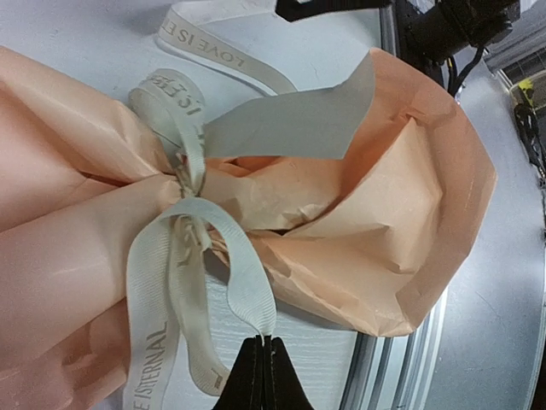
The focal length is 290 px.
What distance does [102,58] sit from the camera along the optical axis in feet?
0.545

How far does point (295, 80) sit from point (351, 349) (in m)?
0.218

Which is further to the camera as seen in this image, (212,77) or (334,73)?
(334,73)

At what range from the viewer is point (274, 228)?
0.431 ft

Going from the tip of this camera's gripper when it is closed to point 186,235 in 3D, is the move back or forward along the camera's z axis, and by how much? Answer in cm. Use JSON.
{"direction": "forward", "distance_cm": 3.7}

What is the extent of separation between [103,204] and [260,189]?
0.248 ft

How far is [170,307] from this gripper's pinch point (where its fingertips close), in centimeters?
5.4

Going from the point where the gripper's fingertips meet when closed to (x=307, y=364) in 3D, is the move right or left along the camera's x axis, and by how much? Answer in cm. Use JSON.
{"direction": "right", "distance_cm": 2.9}

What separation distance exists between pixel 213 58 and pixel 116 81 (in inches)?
2.92

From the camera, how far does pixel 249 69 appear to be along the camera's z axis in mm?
209

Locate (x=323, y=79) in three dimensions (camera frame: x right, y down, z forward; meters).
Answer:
(0.051, -0.106, 0.238)

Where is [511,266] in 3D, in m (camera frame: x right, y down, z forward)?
(0.354, 0.096, 0.307)

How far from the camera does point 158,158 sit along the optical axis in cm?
14.4

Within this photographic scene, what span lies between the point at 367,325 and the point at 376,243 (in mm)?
56

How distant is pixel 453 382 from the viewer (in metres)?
0.221

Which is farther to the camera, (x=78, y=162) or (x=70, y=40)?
(x=70, y=40)

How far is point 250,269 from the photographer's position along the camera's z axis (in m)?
0.100

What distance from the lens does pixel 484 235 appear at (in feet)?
0.921

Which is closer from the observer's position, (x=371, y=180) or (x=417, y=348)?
(x=371, y=180)

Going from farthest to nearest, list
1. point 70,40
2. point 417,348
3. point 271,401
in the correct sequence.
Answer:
point 417,348 → point 70,40 → point 271,401

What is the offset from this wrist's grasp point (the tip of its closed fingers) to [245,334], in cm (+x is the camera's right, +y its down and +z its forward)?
(-1.3, 3.2, 7.5)

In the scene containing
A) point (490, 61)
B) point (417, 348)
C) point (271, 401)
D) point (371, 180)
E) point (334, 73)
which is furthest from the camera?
point (490, 61)

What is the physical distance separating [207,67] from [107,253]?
0.148m

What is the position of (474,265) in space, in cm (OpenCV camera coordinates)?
(23.3, 7.3, 26.1)

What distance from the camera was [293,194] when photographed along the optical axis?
0.128m

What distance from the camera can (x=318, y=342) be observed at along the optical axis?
0.614ft

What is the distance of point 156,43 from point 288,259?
17.7 cm
